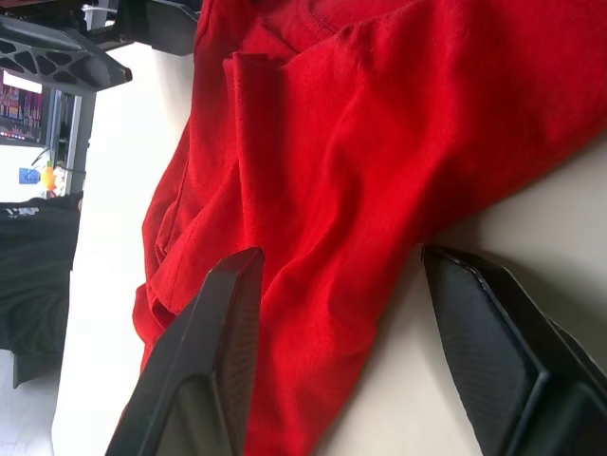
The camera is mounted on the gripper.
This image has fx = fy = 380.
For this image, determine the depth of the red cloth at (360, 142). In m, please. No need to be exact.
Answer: 0.10 m
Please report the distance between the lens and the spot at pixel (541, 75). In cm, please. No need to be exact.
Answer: 7 cm
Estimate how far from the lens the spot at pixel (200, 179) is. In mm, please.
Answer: 154 mm
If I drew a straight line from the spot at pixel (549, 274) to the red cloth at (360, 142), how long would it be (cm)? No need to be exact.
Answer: 5 cm
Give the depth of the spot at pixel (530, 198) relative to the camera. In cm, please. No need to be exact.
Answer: 8 cm
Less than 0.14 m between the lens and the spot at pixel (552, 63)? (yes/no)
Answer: Yes
